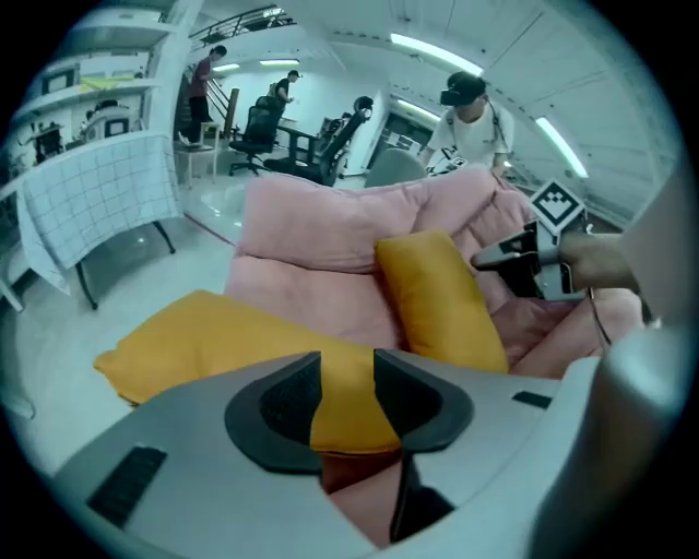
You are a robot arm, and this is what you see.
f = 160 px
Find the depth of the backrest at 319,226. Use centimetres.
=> 30.7
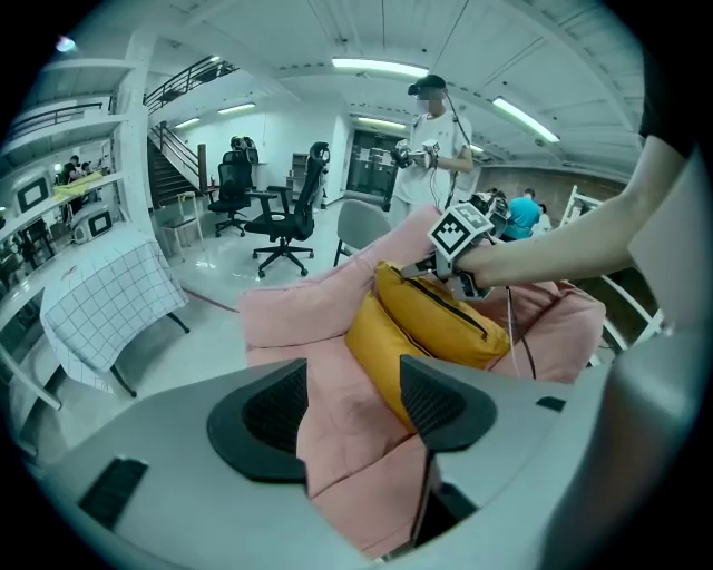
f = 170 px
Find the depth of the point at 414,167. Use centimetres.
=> 91.6
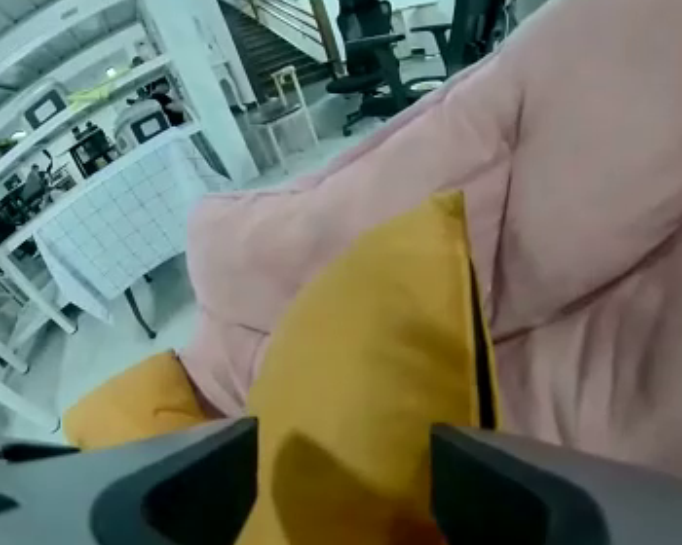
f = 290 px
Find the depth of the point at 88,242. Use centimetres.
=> 82.2
